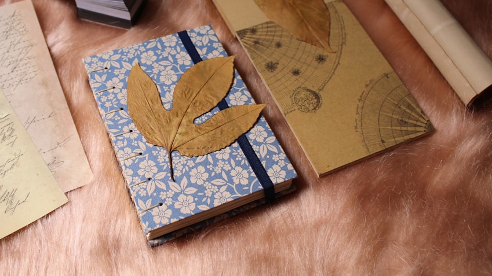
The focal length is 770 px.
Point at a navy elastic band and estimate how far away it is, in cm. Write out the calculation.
Pixel: (243, 137)
Endpoints: (181, 30), (274, 198)
Span in pixels = sqrt((274 - 181)**2 + (198 - 30)**2) = 192 px
Actual span ~ 13.4 cm
Depth = focal length * actual span / span in pixels = 770 * 13.4 / 192 = 53.7 cm
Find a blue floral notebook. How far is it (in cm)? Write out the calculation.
Pixel: (179, 173)
Endpoints: (123, 48), (236, 211)
Span in pixels = sqrt((236 - 123)**2 + (211 - 48)**2) = 198 px
Actual span ~ 13.9 cm
Depth = focal length * actual span / span in pixels = 770 * 13.9 / 198 = 54.1 cm
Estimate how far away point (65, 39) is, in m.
0.611
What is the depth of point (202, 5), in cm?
63.4
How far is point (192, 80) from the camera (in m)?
0.572
